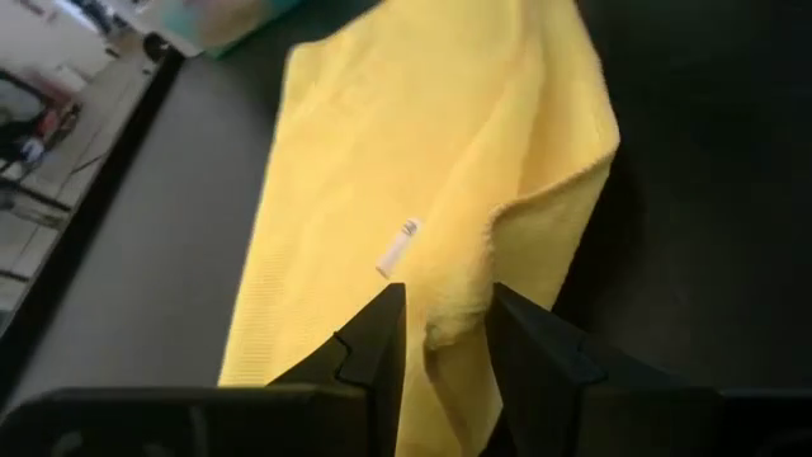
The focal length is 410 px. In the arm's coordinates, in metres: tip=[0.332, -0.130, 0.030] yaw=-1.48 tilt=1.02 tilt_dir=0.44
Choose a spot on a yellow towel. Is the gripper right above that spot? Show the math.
Yellow towel: pixel (447, 128)
Spot straight below the gripper: (447, 304)
Gap right in the picture ~ -0.013 m
Gap up in the picture ~ 0.114 m
Picture right, in the arm's axes = (cos(yaw), sin(yaw)) = (cos(-1.48), sin(-1.48)) = (0.091, -0.996)
Picture up, in the arm's axes = (-sin(yaw), cos(yaw)) = (0.996, 0.091)
Move = gap right * picture right + gap up * picture up = -0.013 * (0.091, -0.996) + 0.114 * (0.996, 0.091) = (0.112, 0.023) m
Goal = tip + move = (0.332, -0.130) + (0.112, 0.023) = (0.444, -0.107) m
Distance to move = sqrt(0.112**2 + 0.023**2) = 0.114 m
Lined up (within 0.02 m)? 0.114 >= 0.02, so no
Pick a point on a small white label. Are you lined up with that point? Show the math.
Small white label: pixel (385, 267)
Spot straight below the gripper: (447, 304)
Gap right in the picture ~ -0.045 m
Gap up in the picture ~ 0.042 m
Picture right, in the arm's axes = (cos(yaw), sin(yaw)) = (cos(-1.48), sin(-1.48)) = (0.091, -0.996)
Picture up, in the arm's axes = (-sin(yaw), cos(yaw)) = (0.996, 0.091)
Move = gap right * picture right + gap up * picture up = -0.045 * (0.091, -0.996) + 0.042 * (0.996, 0.091) = (0.038, 0.049) m
Goal = tip + move = (0.332, -0.130) + (0.038, 0.049) = (0.370, -0.081) m
Distance to move = sqrt(0.038**2 + 0.049**2) = 0.062 m
Lined up (within 0.02 m)? 0.062 >= 0.02, so no
